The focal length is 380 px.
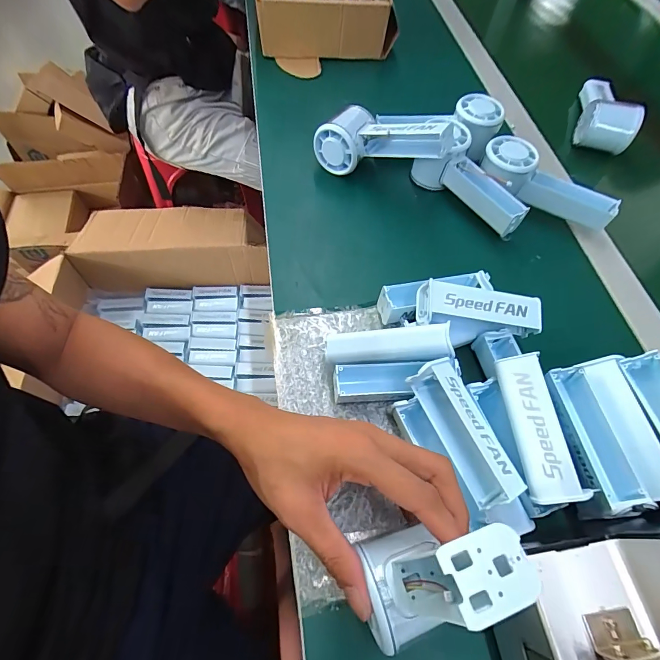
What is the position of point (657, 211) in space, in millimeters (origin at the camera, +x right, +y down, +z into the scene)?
(1229, -446, 1408)

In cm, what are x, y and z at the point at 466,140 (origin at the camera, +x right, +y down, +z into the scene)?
(15.0, -20.8, 41.3)

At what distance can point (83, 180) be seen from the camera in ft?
3.761

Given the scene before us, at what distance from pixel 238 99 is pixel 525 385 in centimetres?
92.1

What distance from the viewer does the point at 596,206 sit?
1.324 feet

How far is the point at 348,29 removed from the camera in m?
0.531

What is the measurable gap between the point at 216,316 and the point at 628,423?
0.754 metres

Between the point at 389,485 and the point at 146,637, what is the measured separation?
332 mm

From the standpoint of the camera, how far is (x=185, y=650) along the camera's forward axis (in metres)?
0.378

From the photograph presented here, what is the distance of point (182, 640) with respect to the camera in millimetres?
380

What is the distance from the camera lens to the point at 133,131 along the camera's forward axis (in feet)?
2.669

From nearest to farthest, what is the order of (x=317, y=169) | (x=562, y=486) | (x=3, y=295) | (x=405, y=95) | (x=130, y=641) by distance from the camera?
1. (x=562, y=486)
2. (x=3, y=295)
3. (x=130, y=641)
4. (x=317, y=169)
5. (x=405, y=95)

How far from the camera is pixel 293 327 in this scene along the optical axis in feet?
1.149

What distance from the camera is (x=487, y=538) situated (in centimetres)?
14.1

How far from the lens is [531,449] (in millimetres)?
260

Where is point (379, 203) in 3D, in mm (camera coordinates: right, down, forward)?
(57, -148, 439)

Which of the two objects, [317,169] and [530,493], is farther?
[317,169]

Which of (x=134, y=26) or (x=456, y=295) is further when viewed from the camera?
(x=134, y=26)

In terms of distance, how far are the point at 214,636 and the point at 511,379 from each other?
40.5 cm

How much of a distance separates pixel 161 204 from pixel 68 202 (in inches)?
17.58

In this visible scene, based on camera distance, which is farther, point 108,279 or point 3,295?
point 108,279

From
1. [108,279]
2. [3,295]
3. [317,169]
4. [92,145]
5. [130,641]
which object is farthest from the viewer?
[92,145]

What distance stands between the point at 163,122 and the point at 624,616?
93.9cm
